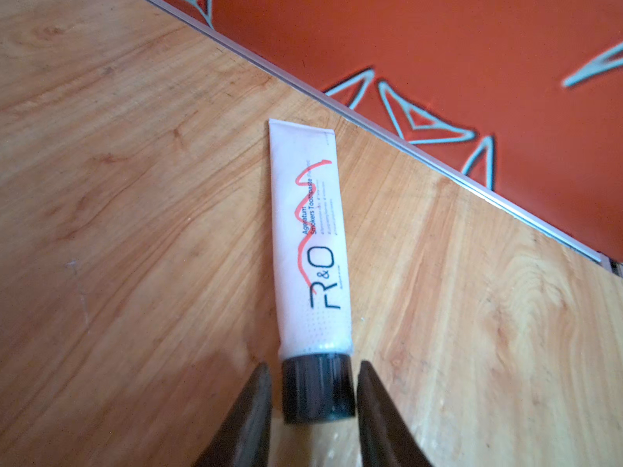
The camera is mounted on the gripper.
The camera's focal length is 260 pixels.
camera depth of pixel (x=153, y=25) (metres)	0.213
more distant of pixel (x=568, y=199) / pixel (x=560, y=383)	pixel (x=568, y=199)
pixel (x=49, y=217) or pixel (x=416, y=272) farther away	pixel (x=416, y=272)
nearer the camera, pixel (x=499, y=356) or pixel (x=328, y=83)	pixel (x=499, y=356)
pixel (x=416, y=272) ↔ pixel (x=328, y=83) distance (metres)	0.235
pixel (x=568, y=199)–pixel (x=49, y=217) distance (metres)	0.407
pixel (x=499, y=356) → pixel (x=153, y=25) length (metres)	0.333
